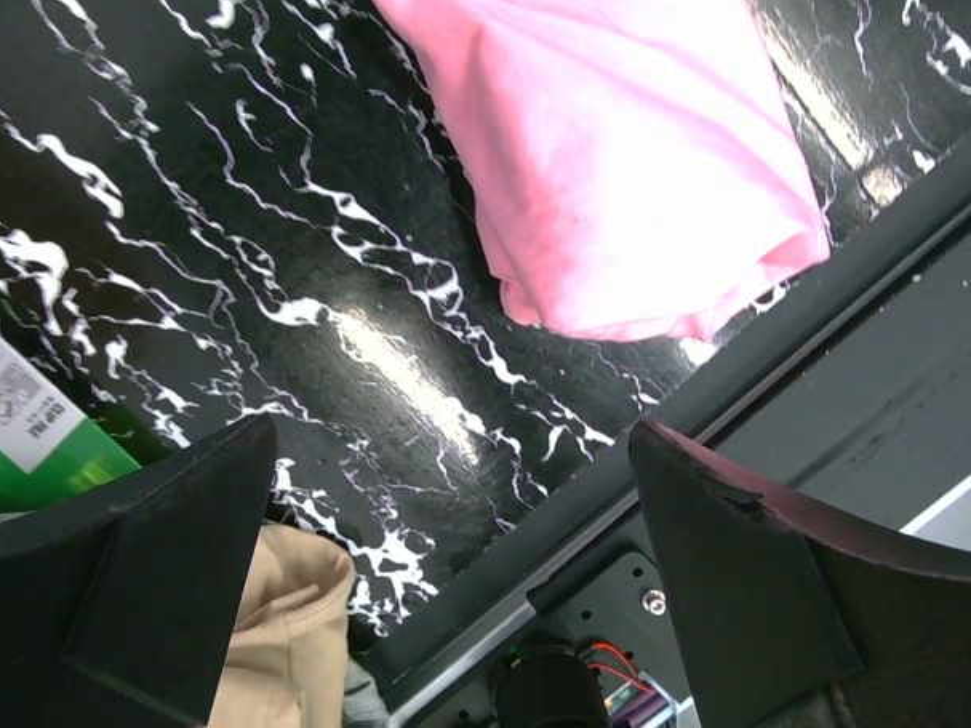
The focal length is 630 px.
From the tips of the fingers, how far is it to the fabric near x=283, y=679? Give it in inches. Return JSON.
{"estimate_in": 8.7}
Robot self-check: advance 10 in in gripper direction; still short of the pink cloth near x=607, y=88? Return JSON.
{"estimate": false}
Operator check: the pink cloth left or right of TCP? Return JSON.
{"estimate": "right"}
